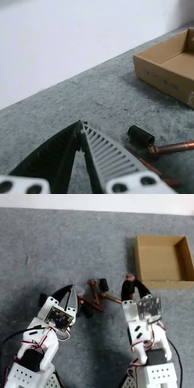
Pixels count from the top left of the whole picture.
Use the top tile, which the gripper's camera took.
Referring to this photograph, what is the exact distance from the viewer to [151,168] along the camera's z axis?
215 mm

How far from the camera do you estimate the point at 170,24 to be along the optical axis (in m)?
0.53

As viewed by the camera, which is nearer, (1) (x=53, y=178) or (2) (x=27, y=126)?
(1) (x=53, y=178)

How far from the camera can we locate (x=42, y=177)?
7.8 centimetres

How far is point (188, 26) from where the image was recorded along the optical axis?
537 mm

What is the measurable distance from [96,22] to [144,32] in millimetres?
146

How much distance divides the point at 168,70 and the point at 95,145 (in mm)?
222

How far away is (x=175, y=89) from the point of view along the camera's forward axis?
0.946 feet

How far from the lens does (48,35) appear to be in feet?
1.35

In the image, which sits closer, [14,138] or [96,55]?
[14,138]

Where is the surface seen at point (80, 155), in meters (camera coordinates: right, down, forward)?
(-0.024, 0.082, 0.258)

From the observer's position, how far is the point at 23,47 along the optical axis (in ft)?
1.31

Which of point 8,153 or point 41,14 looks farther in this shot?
point 41,14

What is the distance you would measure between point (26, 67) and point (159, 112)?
1.003 feet

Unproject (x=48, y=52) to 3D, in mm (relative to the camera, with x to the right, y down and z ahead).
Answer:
(-115, -104, 425)

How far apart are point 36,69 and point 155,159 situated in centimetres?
33.0

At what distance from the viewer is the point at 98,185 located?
7.8 centimetres

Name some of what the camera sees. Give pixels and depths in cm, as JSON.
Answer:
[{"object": "white wall", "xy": [62, 48], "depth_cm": 43.5}]
